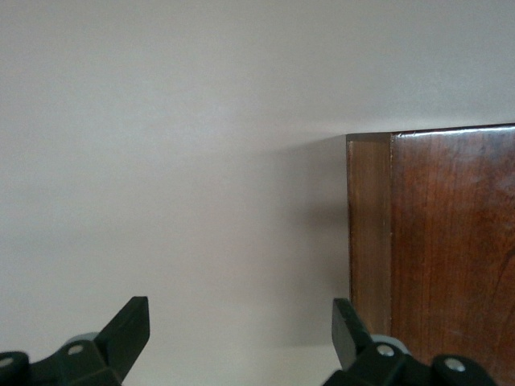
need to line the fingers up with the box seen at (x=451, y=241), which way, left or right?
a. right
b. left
a. right

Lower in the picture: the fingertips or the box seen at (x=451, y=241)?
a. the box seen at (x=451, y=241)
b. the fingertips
b. the fingertips

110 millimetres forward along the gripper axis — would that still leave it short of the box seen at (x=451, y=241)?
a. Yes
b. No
a. Yes

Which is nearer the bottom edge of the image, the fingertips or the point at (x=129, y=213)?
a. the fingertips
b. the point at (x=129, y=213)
a. the fingertips

